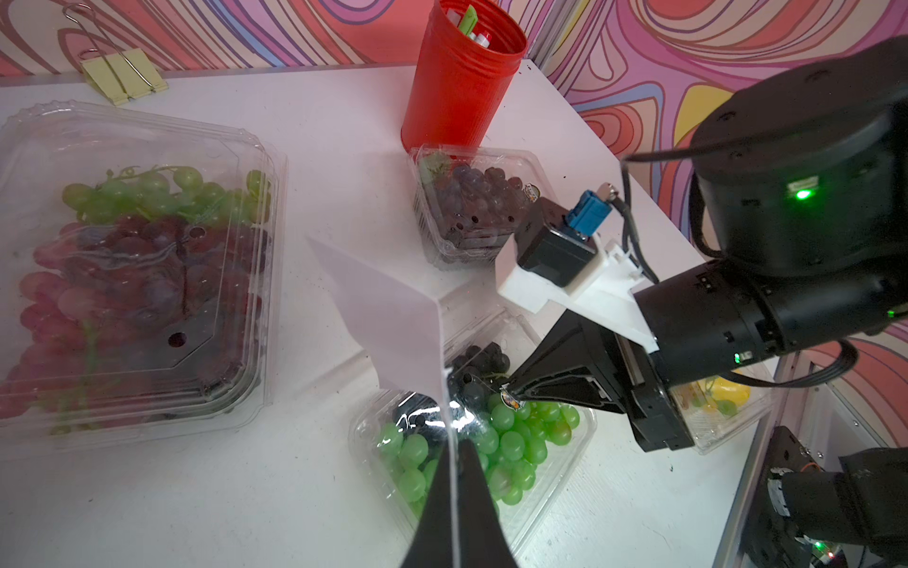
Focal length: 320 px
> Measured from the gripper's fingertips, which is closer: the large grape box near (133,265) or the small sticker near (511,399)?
The small sticker.
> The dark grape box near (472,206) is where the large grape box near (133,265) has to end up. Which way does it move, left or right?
Right.
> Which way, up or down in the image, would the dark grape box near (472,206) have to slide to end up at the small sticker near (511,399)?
Down.
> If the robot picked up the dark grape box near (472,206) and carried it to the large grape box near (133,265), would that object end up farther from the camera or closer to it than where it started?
Closer.
